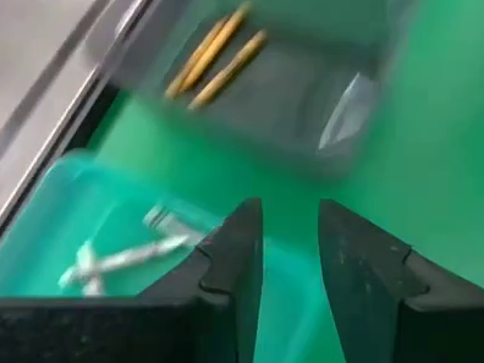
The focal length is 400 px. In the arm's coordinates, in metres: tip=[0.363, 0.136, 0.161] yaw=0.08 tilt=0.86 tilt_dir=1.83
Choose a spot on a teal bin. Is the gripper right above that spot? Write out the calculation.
Teal bin: pixel (82, 204)
Spot straight below the gripper: (326, 296)
Offset right in the picture: about -0.170 m
Offset up in the picture: about 0.066 m
Picture right, in the arm's axes = (cos(yaw), sin(yaw)) = (cos(0.08), sin(0.08)) = (0.997, 0.080)
Picture up, in the arm's axes = (-sin(yaw), cos(yaw)) = (-0.080, 0.997)
Move = offset right * picture right + offset up * picture up = -0.170 * (0.997, 0.080) + 0.066 * (-0.080, 0.997) = (-0.175, 0.052) m
Target = tip + move = (0.363, 0.136) + (-0.175, 0.052) = (0.188, 0.188) m
Length of the move = sqrt((-0.175)^2 + 0.052^2) = 0.183 m
Lined up (within 0.02 m)? 0.183 >= 0.02, so no
